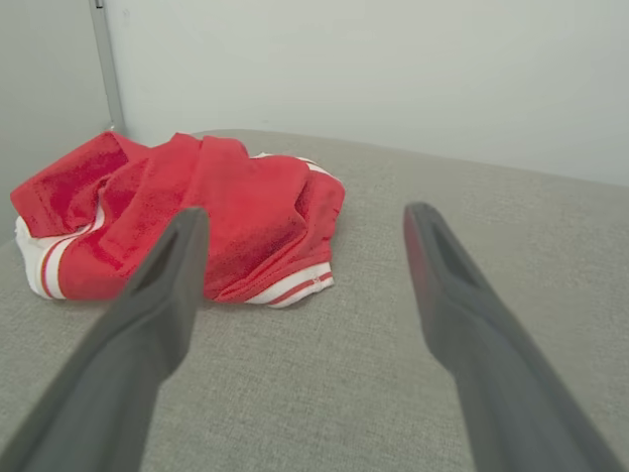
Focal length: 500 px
Next: pixel (x=265, y=11) or pixel (x=613, y=370), which is closer to the camera?
=> pixel (x=613, y=370)
Say the depth of pixel (x=405, y=105).
=> roughly 68.0 centimeters
I'd like the distance from the camera to pixel (x=134, y=337).
=> roughly 7.7 centimeters
